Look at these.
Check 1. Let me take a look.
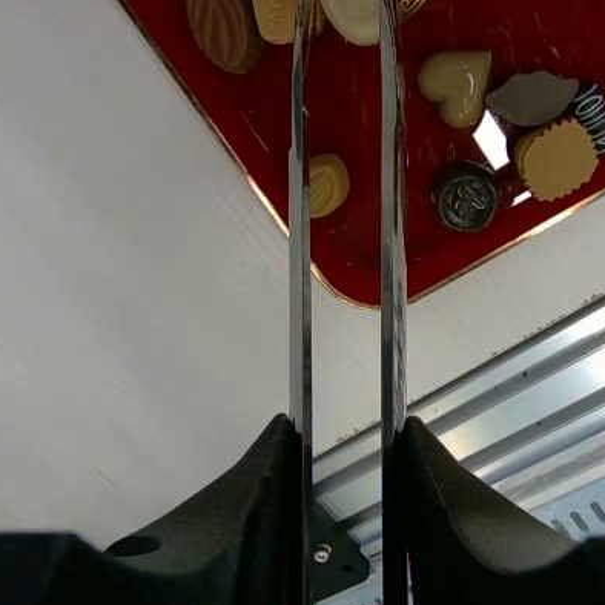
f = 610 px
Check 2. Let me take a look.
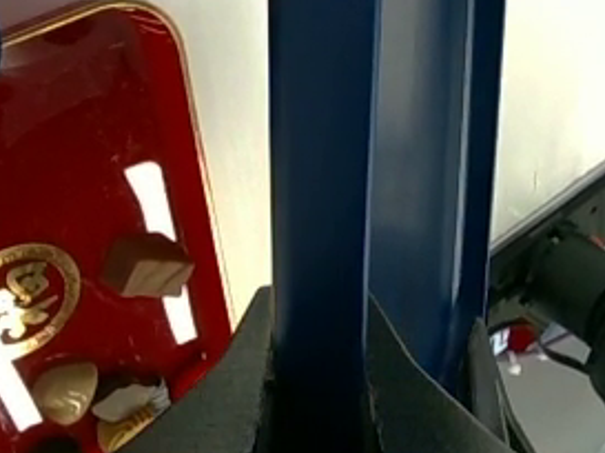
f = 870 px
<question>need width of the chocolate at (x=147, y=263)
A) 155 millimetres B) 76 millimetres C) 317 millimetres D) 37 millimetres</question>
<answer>D</answer>
